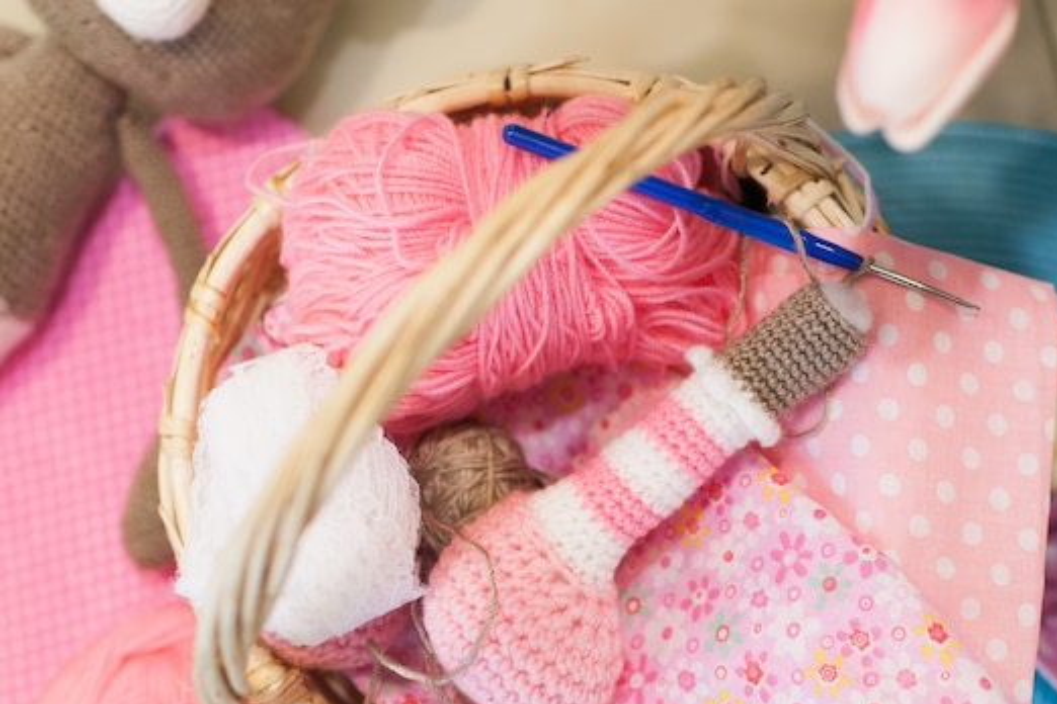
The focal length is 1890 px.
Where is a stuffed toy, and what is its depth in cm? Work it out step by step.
Location: (588, 518)
Endpoints: (454, 684), (847, 284)
Size in the image = sqrt((847 - 454)**2 + (684 - 284)**2) = 561 px
True size ~ 16.0 cm
Distance from the camera = focal length * true size / size in the image = 1890 * 16.0 / 561 = 53.9 cm
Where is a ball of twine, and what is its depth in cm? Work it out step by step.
Location: (464, 478)
Endpoints: (420, 561), (505, 431)
Size in the image = sqrt((505 - 420)**2 + (561 - 431)**2) = 155 px
True size ~ 4.6 cm
Distance from the camera = focal length * true size / size in the image = 1890 * 4.6 / 155 = 56.1 cm
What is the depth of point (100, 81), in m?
0.625
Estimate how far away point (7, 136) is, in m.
0.608
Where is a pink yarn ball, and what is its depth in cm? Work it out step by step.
Location: (442, 201)
Endpoints: (284, 225), (738, 290)
Size in the image = sqrt((738 - 284)**2 + (290 - 225)**2) = 459 px
True size ~ 13.3 cm
Distance from the camera = focal length * true size / size in the image = 1890 * 13.3 / 459 = 54.8 cm
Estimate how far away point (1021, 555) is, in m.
0.543
